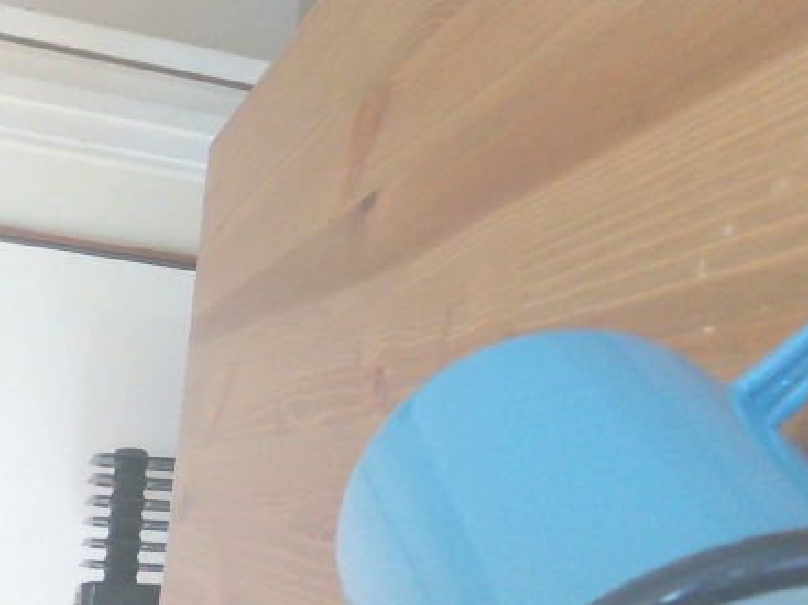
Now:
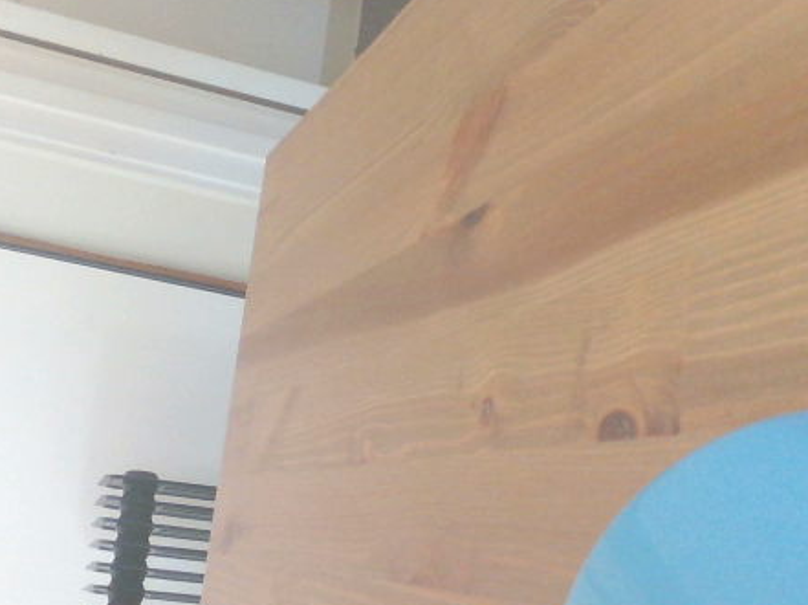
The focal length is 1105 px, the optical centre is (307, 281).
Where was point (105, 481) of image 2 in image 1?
[95, 460]
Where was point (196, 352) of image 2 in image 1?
[181, 333]
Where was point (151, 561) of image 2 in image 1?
[144, 535]
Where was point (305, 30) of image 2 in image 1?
[276, 8]
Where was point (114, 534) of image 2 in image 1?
[107, 510]
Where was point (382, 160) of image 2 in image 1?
[299, 150]
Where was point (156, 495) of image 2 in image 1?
[147, 471]
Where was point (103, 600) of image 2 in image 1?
[99, 574]
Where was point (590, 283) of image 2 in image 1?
[451, 262]
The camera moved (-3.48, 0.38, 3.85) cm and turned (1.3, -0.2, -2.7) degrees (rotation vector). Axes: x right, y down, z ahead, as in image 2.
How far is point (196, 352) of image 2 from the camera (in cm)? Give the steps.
Match in image 1: (181, 333)
Lens distortion: small
Corrected for the turn = (181, 333) rotated by (-1.3, 0.2, 2.7) degrees = (182, 352)
Parallax in x = 182 - 196 = -14 px
Pixels from centre = 182 - 307 = -125 px
Depth = (focal length × move right - pixels from centre × move ahead) / parallax = (1105 × (-3.48) - (-125) × 3.85) / (-14) = (-3845.4 - (-481.25)) / (-14) = -3364.15 / (-14) = 240.3 cm
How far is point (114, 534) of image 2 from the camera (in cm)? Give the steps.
Match in image 1: (107, 510)
Lens distortion: small
Corrected for the turn = (107, 510) rotated by (-1.3, 0.2, 2.7) degrees = (99, 526)
Parallax in x = 99 - 114 = -15 px
Pixels from centre = 99 - 307 = -208 px
Depth = (focal length × move right - pixels from centre × move ahead) / parallax = (1105 × (-3.48) - (-208) × 3.85) / (-15) = (-3845.4 - (-800.8)) / (-15) = -3044.6 / (-15) = 203.0 cm
